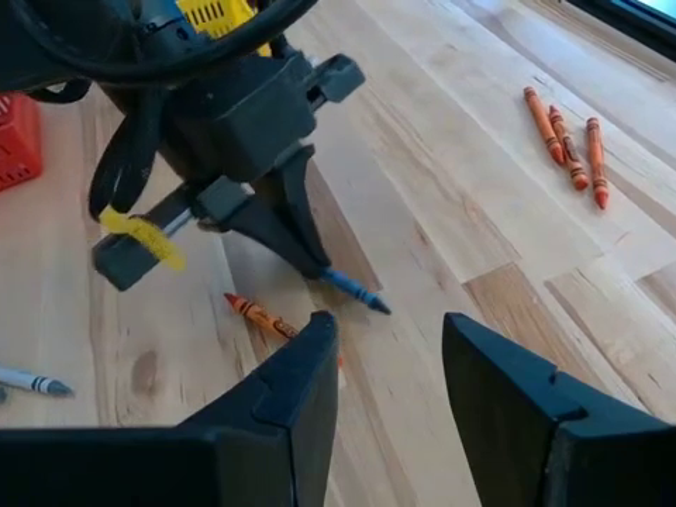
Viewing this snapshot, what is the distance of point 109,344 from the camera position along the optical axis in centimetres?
29.6

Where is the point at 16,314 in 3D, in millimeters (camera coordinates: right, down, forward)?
(-224, 43, 324)

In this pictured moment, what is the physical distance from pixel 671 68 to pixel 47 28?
1.479 feet

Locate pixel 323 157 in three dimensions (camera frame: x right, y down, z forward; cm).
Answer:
(-1.2, -7.9, 37.6)

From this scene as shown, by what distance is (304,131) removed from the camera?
21.2 cm

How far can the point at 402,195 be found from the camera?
33.5cm

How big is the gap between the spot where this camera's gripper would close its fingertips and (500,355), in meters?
0.032

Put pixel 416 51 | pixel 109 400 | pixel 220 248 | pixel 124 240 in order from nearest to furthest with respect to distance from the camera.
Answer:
pixel 124 240 → pixel 109 400 → pixel 220 248 → pixel 416 51

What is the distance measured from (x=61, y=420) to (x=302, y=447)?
267 millimetres

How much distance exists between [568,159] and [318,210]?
0.185m

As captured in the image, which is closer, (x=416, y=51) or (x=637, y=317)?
(x=637, y=317)

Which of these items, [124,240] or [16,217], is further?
[16,217]

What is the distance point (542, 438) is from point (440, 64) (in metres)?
0.430

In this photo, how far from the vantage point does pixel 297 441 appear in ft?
0.199

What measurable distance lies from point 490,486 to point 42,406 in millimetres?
288

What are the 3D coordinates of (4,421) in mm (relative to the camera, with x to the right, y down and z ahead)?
(-196, 99, 274)

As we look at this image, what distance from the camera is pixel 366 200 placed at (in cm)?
33.8

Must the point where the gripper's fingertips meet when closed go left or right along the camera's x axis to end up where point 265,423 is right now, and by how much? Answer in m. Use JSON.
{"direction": "left", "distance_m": 0.024}

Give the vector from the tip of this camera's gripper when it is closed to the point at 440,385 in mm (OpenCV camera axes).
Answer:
(41, 53, 137)

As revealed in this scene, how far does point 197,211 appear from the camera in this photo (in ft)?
0.780

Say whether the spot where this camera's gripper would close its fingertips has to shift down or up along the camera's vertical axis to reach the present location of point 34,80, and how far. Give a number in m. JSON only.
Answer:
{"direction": "up", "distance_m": 0.077}

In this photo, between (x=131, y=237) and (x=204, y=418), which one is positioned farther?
(x=131, y=237)

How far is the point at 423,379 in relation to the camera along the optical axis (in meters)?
0.248

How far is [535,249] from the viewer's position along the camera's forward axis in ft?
0.945

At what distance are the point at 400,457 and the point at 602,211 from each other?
0.678 feet

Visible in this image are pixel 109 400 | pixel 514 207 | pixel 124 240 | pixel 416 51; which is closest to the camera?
pixel 124 240

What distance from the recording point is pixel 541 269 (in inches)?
10.96
